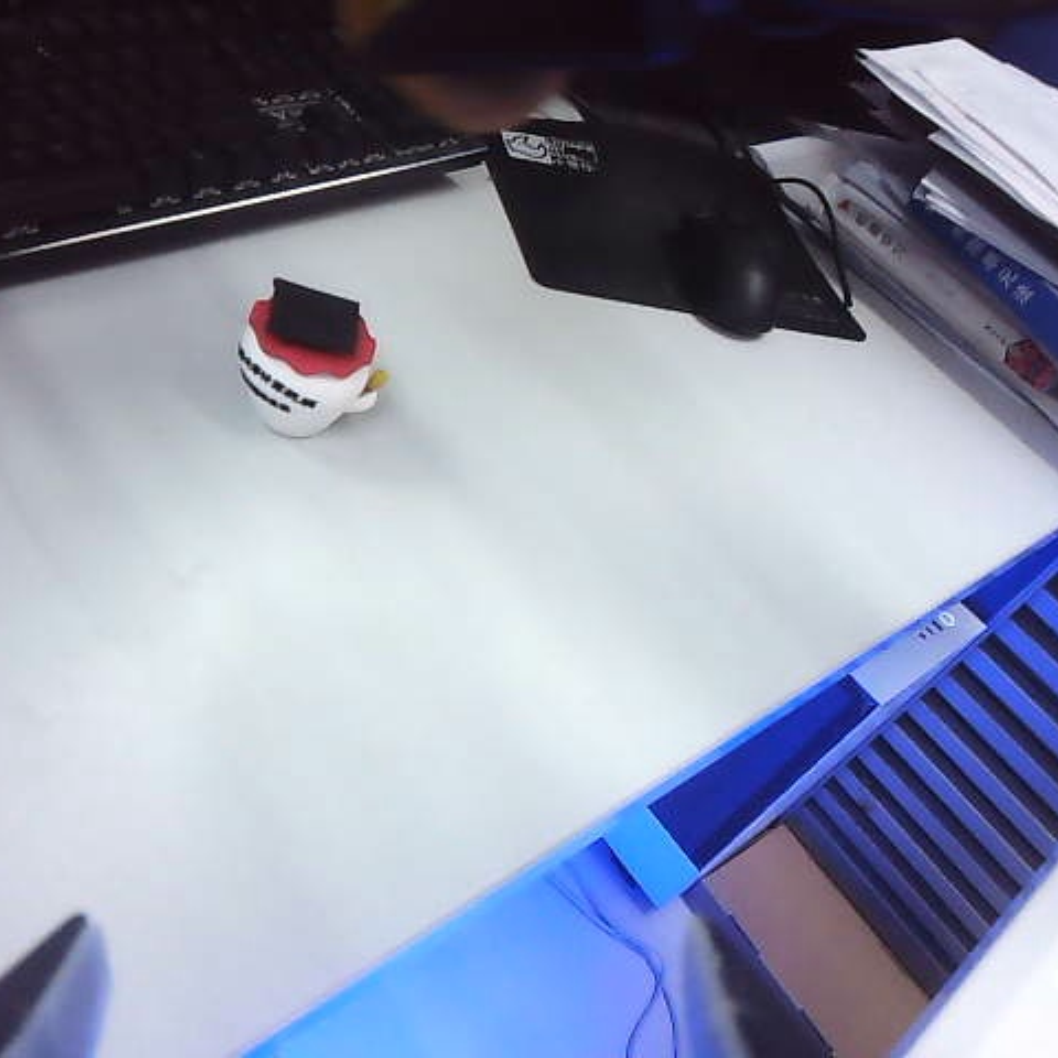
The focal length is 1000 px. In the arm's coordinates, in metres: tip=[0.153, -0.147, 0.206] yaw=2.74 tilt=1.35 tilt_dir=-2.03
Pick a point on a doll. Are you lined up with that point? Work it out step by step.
Doll: at (307, 366)
Going straight down, the gripper lands: below the picture
Error right in the picture ≈ -0.028 m
Error up in the picture ≈ 0.283 m
Picture right, in the arm's axes = (cos(yaw), sin(yaw)) = (cos(2.74), sin(2.74)) = (-0.920, 0.391)
Picture up, in the arm's axes = (-sin(yaw), cos(yaw)) = (-0.391, -0.920)
Move = error right * picture right + error up * picture up = -0.028 * (-0.920, 0.391) + 0.283 * (-0.391, -0.920) = (-0.085, -0.271) m
Goal = tip + move = (0.153, -0.147) + (-0.085, -0.271) = (0.068, -0.418) m
Distance to move = sqrt((-0.085)^2 + (-0.271)^2) = 0.284 m
Lined up (within 0.02 m)? 0.284 >= 0.02, so no
